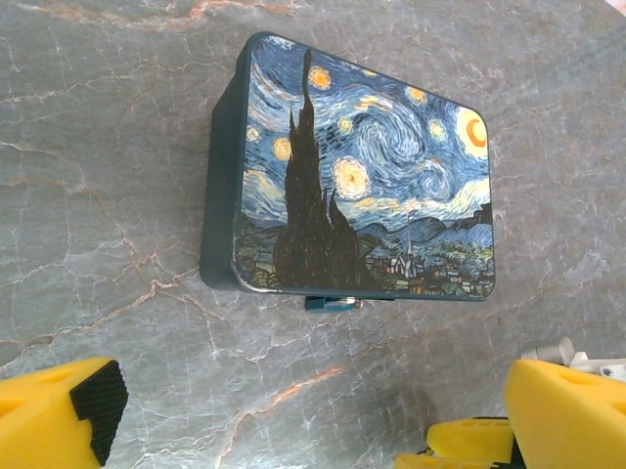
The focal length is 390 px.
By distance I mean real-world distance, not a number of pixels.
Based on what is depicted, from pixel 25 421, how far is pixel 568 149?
1.796 feet

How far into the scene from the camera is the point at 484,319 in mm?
343

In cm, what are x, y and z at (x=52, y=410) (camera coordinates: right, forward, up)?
(-4.7, 7.0, -3.2)

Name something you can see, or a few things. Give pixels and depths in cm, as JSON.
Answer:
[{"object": "padlock", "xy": [334, 304], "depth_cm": 23.6}, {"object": "grey marbled bench", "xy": [118, 147], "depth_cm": 21.9}]

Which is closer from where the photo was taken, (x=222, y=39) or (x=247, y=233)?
(x=247, y=233)

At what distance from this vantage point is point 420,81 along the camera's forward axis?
1.142ft

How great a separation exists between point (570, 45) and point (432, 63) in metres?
0.276

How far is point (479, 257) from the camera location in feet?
0.788

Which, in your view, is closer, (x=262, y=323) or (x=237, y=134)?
(x=237, y=134)

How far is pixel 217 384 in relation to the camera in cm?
22.7

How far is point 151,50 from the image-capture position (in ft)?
0.775

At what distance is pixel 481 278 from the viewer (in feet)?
0.783

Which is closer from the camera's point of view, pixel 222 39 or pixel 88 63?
pixel 88 63

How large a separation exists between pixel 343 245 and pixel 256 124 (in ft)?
0.236

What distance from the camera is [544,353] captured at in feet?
0.689

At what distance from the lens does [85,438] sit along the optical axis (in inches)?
3.14

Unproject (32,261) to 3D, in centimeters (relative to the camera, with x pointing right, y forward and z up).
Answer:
(-13.9, 19.2, -1.3)

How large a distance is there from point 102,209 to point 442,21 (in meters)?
0.357
